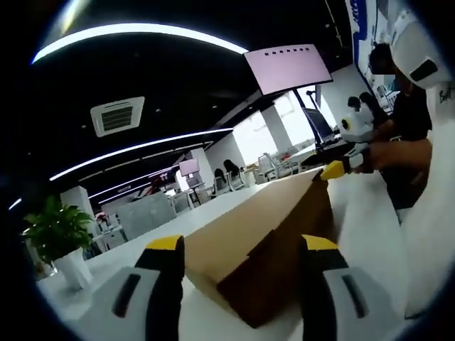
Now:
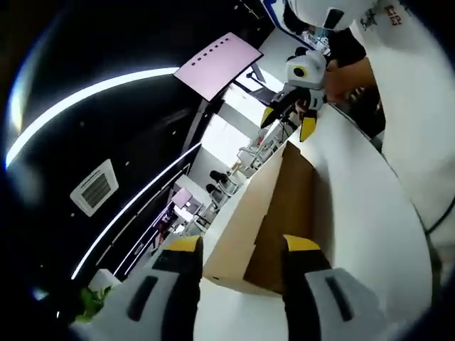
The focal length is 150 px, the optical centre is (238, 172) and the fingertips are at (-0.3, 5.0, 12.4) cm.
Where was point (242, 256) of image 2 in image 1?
[227, 259]
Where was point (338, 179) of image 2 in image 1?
[350, 231]
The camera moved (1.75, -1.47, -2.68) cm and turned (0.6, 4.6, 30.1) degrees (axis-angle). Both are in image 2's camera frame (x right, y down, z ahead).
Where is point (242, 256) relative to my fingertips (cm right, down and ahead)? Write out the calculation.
Match in image 1: (227, 259)
Lens distortion: too large to triangulate
Estimated depth ≈ 14.1 cm
Right of the camera ≈ 0.4 cm
Down from the camera ≈ 9.0 cm
Offset = (right, down, depth) − fingertips = (0.4, 9.0, 14.1) − (-0.3, 5.0, 12.4) = (0.7, 4.0, 1.7) cm
Would closing now pinch that exact spot? no
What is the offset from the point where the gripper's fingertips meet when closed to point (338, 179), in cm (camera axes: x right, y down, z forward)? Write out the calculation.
Match in image 1: (350, 231)
Lens distortion: too large to triangulate
Estimated depth ≈ 22.5 cm
Right of the camera ≈ 17.9 cm
Down from the camera ≈ 1.3 cm
Offset = (right, down, depth) − fingertips = (17.9, 1.3, 22.5) − (-0.3, 5.0, 12.4) = (18.2, -3.7, 10.1) cm
Would closing now pinch that exact spot? no
